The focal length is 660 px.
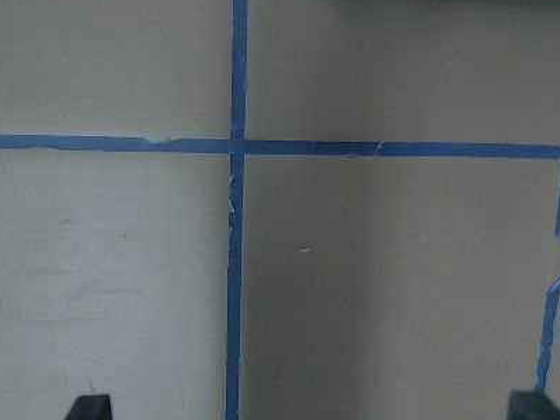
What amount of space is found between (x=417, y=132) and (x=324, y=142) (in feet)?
0.212

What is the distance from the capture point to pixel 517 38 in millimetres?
456

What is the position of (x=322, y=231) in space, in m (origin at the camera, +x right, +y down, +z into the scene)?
(0.030, 0.015, 0.466)

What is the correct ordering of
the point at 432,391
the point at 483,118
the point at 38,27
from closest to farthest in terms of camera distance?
1. the point at 38,27
2. the point at 483,118
3. the point at 432,391

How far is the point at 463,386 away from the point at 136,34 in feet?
1.137

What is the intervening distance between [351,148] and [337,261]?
0.266 feet

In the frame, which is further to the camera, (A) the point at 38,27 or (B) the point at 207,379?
(B) the point at 207,379

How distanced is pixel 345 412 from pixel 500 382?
120 mm

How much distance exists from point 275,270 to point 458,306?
0.455 ft

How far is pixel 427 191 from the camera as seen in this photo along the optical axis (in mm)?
468

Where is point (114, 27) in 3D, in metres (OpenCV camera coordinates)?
(-0.108, -0.118, 0.431)

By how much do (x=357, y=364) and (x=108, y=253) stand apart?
199 millimetres

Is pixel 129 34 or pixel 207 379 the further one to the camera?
pixel 207 379

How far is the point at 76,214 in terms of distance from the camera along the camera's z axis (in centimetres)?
44.7

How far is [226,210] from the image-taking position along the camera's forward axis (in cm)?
45.6

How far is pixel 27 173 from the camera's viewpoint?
44.0 centimetres

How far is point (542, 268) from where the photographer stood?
0.486 m

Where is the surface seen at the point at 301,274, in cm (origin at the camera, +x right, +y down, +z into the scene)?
(1.5, 4.6, 47.0)

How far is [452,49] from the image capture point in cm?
45.4

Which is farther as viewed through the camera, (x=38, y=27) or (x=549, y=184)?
(x=549, y=184)

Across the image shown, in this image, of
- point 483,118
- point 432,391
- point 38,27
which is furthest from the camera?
point 432,391

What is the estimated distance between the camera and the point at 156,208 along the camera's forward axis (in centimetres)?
45.1

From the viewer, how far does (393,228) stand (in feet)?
1.544
